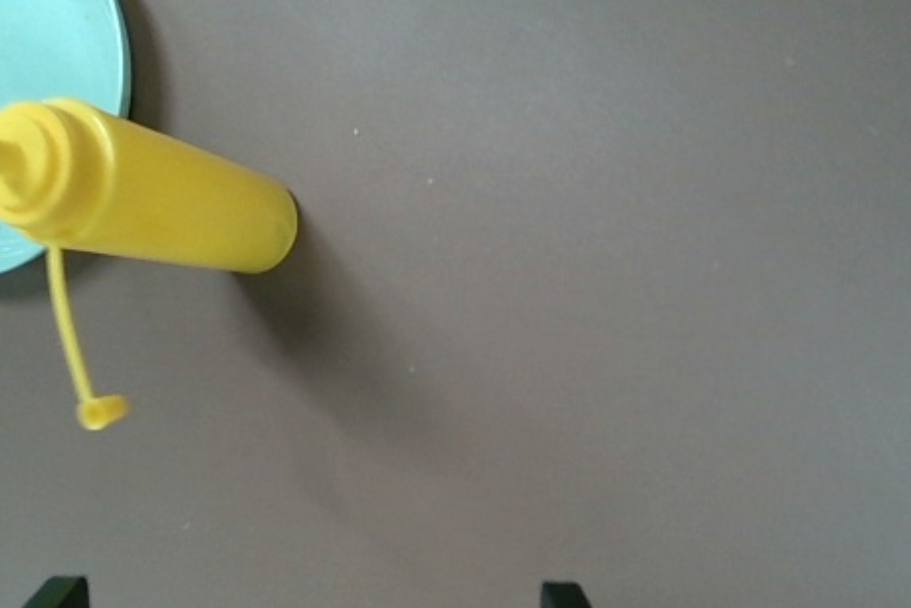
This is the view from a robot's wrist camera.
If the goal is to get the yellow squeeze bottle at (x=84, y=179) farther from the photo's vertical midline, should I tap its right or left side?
Right
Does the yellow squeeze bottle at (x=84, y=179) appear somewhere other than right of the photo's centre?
Yes
